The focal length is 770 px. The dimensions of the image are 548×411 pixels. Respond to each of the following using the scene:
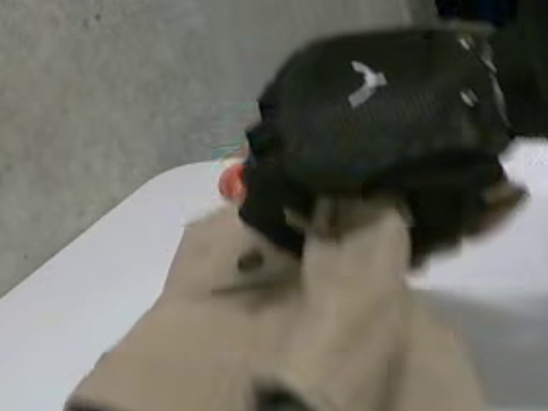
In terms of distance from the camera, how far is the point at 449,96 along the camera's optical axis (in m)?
0.322

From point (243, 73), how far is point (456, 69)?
853 mm

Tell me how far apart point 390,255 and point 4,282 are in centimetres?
57.1

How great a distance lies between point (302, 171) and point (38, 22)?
609mm

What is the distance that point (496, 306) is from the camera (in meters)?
0.476

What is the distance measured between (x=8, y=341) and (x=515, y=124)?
0.496 meters

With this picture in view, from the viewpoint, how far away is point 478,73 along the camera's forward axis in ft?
1.080

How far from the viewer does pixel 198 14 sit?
107.8 centimetres

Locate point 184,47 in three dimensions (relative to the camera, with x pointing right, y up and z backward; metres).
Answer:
(-0.123, 0.217, -1.049)

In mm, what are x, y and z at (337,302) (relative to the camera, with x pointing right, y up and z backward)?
(24, -38, -303)

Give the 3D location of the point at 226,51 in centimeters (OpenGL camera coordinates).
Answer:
(-7.2, 22.6, -112.6)

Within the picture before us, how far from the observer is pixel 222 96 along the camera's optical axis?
111.1 cm

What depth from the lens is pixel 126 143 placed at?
0.942 meters

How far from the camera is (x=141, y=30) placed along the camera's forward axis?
0.978m

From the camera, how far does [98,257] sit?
77.6 centimetres

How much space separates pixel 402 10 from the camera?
5.456 ft
